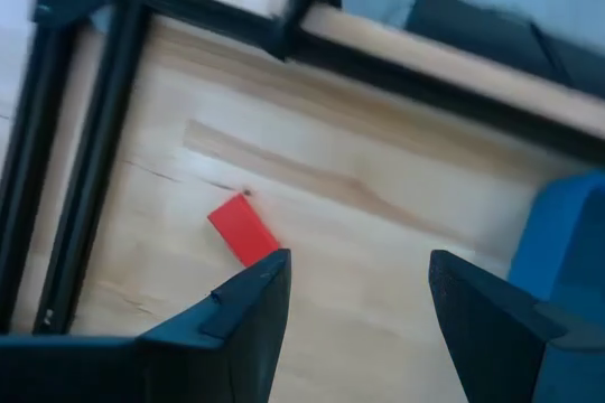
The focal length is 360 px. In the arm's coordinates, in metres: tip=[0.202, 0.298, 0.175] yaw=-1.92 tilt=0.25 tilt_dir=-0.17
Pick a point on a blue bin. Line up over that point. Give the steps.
Blue bin: pixel (602, 259)
Where the gripper would land: (358, 204)
Offset right in the image ≈ 0.195 m
Offset up in the image ≈ -0.045 m
Image right, in the arm's axes = (cos(yaw), sin(yaw)) = (cos(-1.92), sin(-1.92)) = (-0.342, -0.940)
Image up, in the arm's axes = (-sin(yaw), cos(yaw)) = (0.940, -0.342)
Move = offset right × image right + offset up × image up = 0.195 × (-0.342, -0.940) + (-0.045) × (0.940, -0.342) = (-0.109, -0.168) m
New position = tip + move = (0.202, 0.298) + (-0.109, -0.168) = (0.093, 0.130) m
Distance to move = √((-0.109)² + (-0.168)²) = 0.200 m
Lined up to begin with (within 0.02 m)? 0.200 ≥ 0.02, so no
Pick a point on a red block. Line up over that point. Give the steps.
Red block: pixel (248, 236)
Where the gripper would land: (358, 204)
Offset right in the image ≈ -0.088 m
Offset up in the image ≈ -0.024 m
Image right, in the arm's axes = (cos(yaw), sin(yaw)) = (cos(-1.92), sin(-1.92)) = (-0.342, -0.940)
Image up, in the arm's axes = (-sin(yaw), cos(yaw)) = (0.940, -0.342)
Move = offset right × image right + offset up × image up = -0.088 × (-0.342, -0.940) + (-0.024) × (0.940, -0.342) = (0.008, 0.091) m
New position = tip + move = (0.202, 0.298) + (0.008, 0.091) = (0.210, 0.389) m
Distance to move = √(0.008² + 0.091²) = 0.091 m
Lined up to begin with (within 0.02 m)? 0.091 ≥ 0.02, so no
